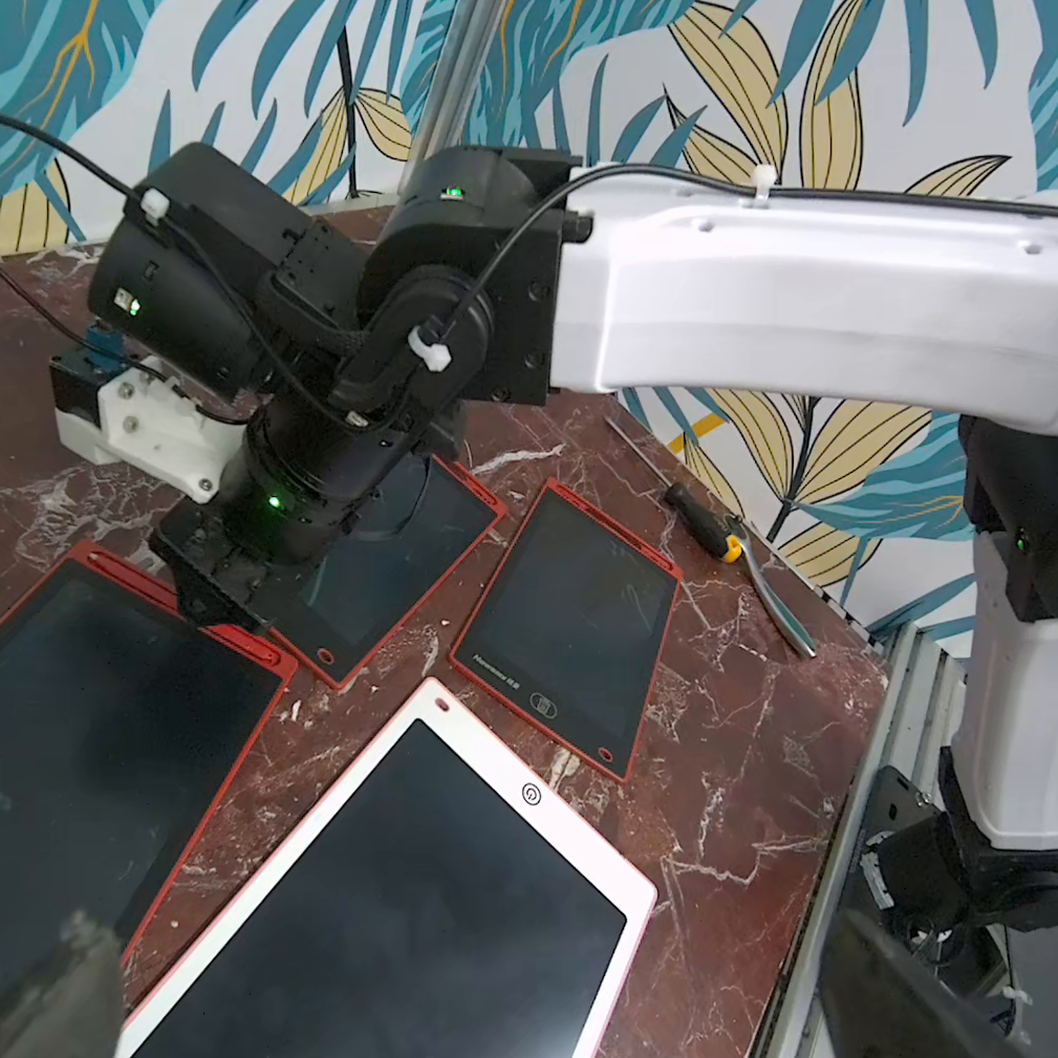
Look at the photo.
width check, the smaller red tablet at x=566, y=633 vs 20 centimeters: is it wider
nope
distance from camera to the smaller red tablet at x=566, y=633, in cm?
53.0 centimeters
